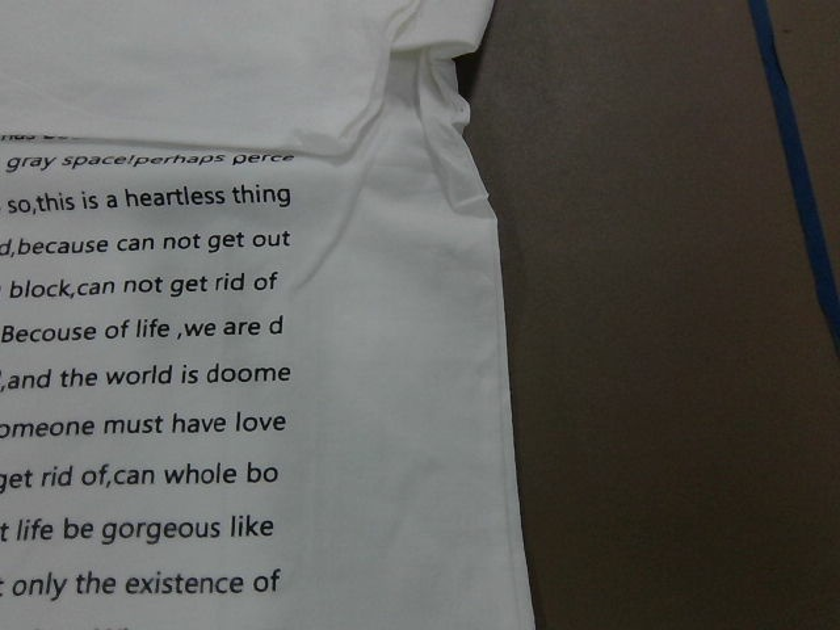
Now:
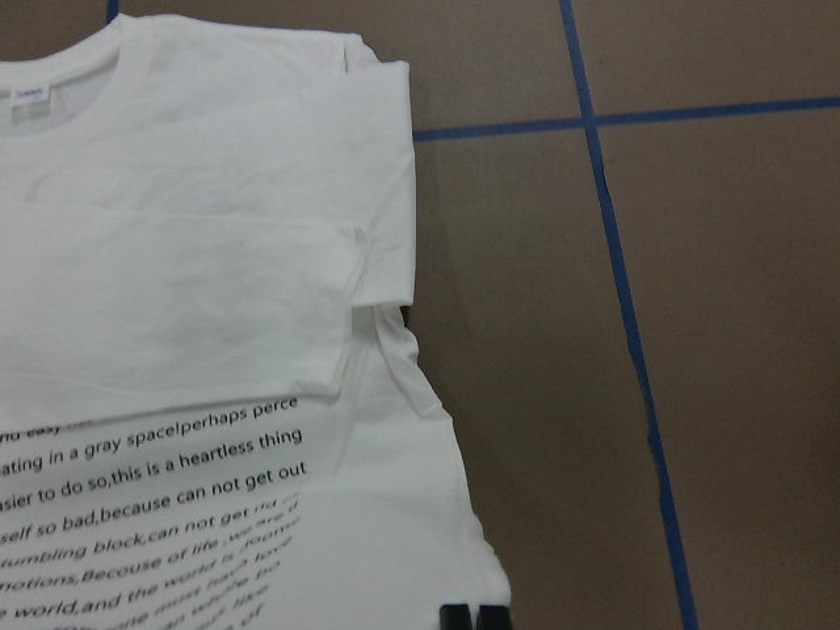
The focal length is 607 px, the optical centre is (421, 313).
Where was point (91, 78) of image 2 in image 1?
out of view
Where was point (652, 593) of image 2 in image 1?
out of view
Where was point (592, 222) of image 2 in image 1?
[759, 115]
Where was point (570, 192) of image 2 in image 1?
[725, 71]
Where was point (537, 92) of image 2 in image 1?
out of view
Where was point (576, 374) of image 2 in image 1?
[739, 339]
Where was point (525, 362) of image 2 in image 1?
[659, 317]
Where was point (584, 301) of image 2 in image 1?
[750, 229]
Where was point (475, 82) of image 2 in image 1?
out of view
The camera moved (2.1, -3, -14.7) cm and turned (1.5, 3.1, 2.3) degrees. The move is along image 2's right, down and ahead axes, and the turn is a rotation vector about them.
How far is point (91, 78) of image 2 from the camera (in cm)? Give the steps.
Match in image 1: out of view, so can't triangulate
Depth ≈ 50.3 cm
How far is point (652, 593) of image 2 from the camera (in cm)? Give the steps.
Match in image 1: out of view, so can't triangulate
Depth ≈ 39.3 cm
